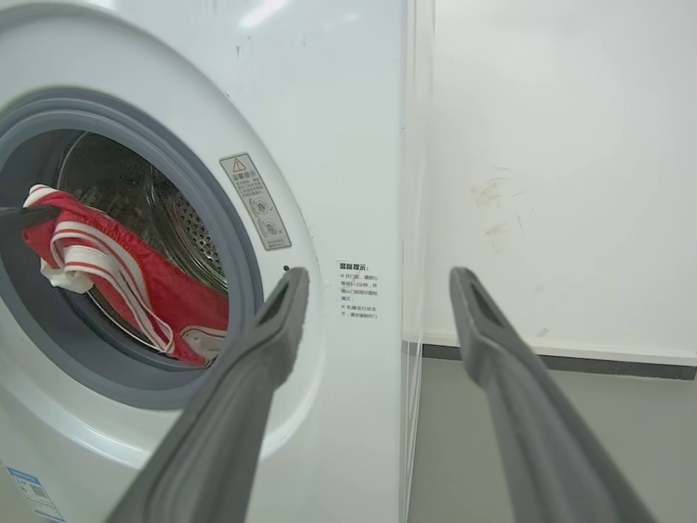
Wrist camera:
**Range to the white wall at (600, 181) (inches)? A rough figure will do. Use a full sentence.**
In camera coordinates, the white wall at (600, 181) has a depth of 29 in.

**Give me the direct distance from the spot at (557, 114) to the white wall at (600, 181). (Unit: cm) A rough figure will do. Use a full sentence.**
As the crow flies, the spot at (557, 114) to the white wall at (600, 181) is 17 cm.

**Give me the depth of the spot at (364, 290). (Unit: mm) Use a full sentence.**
The z-distance from the camera to the spot at (364, 290) is 281 mm.

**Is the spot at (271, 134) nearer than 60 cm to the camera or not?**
Yes

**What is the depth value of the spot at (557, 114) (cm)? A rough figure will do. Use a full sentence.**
The range from the camera to the spot at (557, 114) is 71 cm.

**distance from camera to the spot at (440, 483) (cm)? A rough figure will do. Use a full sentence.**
Relative to the camera, the spot at (440, 483) sits at a depth of 65 cm.

